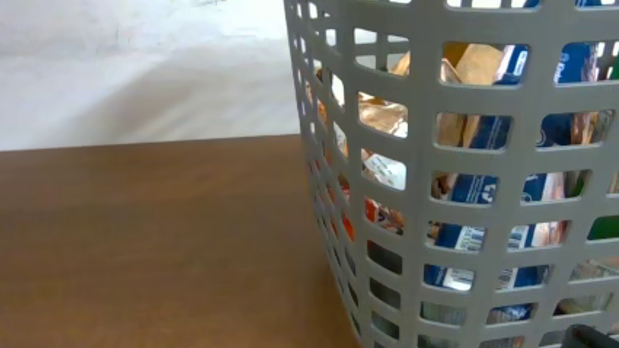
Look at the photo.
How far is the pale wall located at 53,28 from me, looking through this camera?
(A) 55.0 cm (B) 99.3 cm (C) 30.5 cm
A
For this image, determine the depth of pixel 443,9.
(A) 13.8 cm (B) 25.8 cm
A
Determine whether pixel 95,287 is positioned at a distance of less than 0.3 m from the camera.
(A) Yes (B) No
B
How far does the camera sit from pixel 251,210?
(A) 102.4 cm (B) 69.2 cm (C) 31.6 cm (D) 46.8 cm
D
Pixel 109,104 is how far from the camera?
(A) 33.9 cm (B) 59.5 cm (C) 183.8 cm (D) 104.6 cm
B
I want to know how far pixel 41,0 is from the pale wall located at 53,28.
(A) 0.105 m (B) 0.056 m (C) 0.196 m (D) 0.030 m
D
